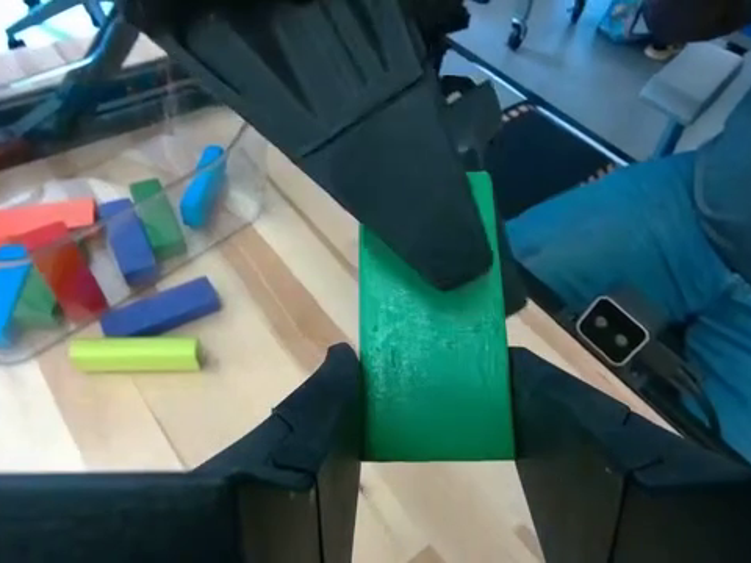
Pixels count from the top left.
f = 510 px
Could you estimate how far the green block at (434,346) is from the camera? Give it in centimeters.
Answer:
10 centimeters
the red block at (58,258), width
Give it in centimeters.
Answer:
3 centimeters
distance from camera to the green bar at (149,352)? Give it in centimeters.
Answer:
32 centimeters
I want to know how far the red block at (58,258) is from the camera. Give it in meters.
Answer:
0.31 meters
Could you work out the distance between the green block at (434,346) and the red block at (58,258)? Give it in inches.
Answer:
12 inches
